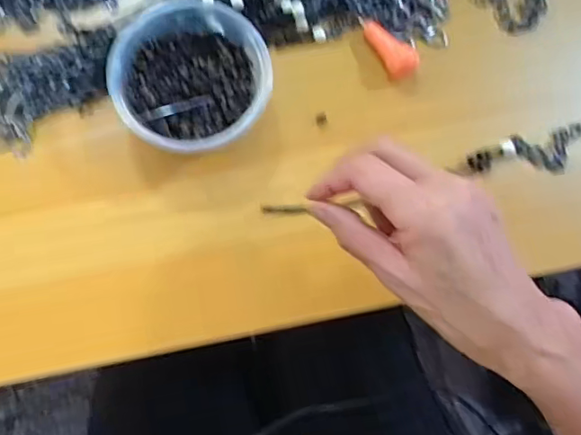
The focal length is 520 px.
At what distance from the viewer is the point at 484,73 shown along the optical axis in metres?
0.428

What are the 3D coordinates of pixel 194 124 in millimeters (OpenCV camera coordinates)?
(-69, -66, 359)

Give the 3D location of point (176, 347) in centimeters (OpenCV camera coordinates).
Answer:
(-7.8, 8.6, 35.5)

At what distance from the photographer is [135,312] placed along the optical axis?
35.4 cm

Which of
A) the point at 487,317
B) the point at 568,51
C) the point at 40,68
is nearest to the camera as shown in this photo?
the point at 487,317

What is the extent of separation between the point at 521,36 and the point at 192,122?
10.87 inches

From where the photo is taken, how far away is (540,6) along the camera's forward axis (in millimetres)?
442

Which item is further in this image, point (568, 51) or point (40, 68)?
point (568, 51)

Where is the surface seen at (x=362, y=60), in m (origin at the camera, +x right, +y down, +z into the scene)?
(0.055, -0.125, 0.413)

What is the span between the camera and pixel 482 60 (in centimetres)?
42.8

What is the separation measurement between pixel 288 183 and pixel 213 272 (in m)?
0.086

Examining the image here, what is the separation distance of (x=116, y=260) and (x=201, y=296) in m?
0.064

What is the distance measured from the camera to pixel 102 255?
35.8 centimetres

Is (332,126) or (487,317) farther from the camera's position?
(332,126)

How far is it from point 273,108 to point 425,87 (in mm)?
123

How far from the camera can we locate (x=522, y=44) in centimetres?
43.1

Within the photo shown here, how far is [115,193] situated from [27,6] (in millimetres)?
174

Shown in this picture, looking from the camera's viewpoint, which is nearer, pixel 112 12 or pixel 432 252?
pixel 432 252

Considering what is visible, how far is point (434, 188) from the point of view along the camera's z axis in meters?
0.275

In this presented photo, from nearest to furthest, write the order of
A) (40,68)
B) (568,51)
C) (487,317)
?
1. (487,317)
2. (40,68)
3. (568,51)

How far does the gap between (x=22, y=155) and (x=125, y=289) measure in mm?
130

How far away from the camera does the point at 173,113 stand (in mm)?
359

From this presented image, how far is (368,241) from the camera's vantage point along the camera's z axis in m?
0.298
